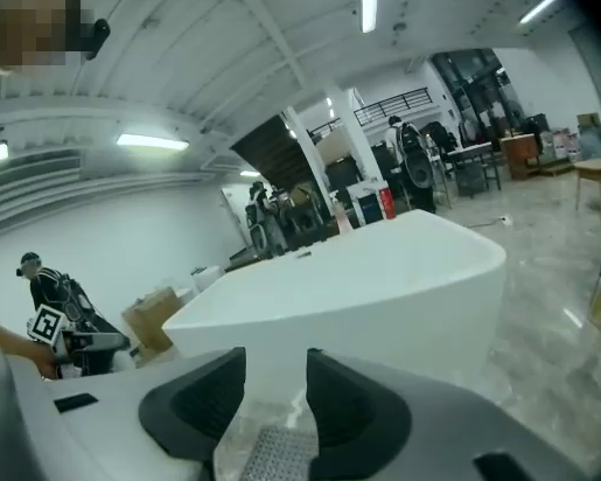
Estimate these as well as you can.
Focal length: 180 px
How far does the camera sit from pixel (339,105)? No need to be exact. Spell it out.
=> two hundred sixty-nine centimetres
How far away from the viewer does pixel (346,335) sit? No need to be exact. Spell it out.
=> forty-nine centimetres
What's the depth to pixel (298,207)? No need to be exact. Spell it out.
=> three hundred two centimetres
